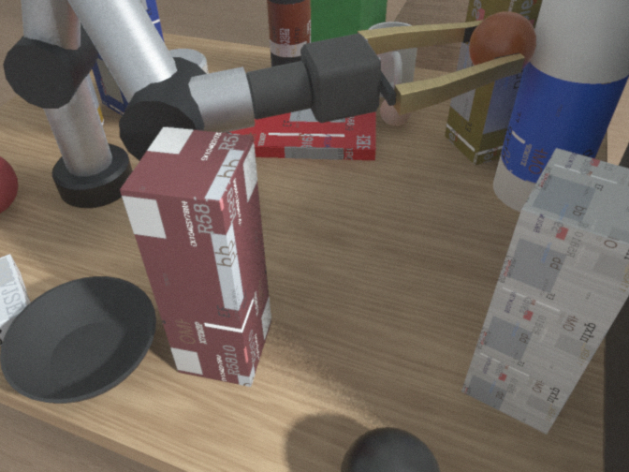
**What is the distance between the camera and the bowl near (78, 340) (centimetres)? A rough figure will do. Reply in plain English.**
The bowl near (78, 340) appears at a camera distance of 49 centimetres.

**Guess how far pixel (152, 52) is from the lens. I need it in centimetres. A rough figure will do. Reply in plain English.**
The distance from the camera to pixel (152, 52) comes out to 45 centimetres.

**Please report the distance between the lens and the ball near (503, 37). I need it in centimetres. A rough figure will do. Reply in plain English.**
From the lens, the ball near (503, 37) is about 49 centimetres away.

**What distance is pixel (282, 61) from the camera at (centimetres)? A rough figure will do. Reply in plain English.**
The camera depth at pixel (282, 61) is 81 centimetres.

**Let me know whether pixel (175, 211) is farther from the camera than 20 centimetres. Return a boolean.**
true

**So how far is the ball near (503, 37) from the bowl near (78, 340) (centimetres)? A rough figure will do. Reply in plain English.**
Measured in 3D, the distance from the ball near (503, 37) to the bowl near (78, 340) is 46 centimetres.

**What's the z-distance of pixel (456, 104) from the camera (centimetres)? A rough figure will do. Reply in plain English.**
From the look of it, pixel (456, 104) is 68 centimetres from the camera.

**Estimate how far from the lens pixel (96, 129) is. I need it in centimetres. A rough figure will do. Reply in plain English.**
Pixel (96, 129) lies at roughly 59 centimetres from the camera.

